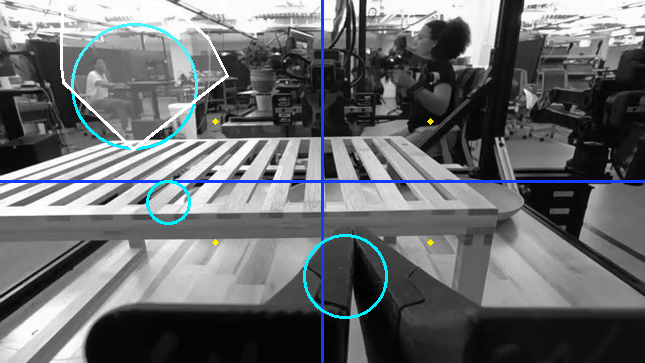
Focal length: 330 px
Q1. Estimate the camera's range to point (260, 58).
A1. Roughly 2218 millimetres.

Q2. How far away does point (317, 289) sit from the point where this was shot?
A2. Roughly 64 millimetres.

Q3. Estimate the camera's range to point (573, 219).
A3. Roughly 767 millimetres.

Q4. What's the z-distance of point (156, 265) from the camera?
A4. Roughly 462 millimetres.

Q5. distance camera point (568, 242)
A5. Roughly 498 millimetres.

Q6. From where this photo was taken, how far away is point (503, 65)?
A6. Roughly 676 millimetres.

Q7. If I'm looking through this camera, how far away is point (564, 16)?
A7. Roughly 4273 millimetres.

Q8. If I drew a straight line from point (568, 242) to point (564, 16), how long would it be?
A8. Roughly 5248 millimetres.

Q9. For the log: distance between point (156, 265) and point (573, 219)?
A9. Roughly 886 millimetres.

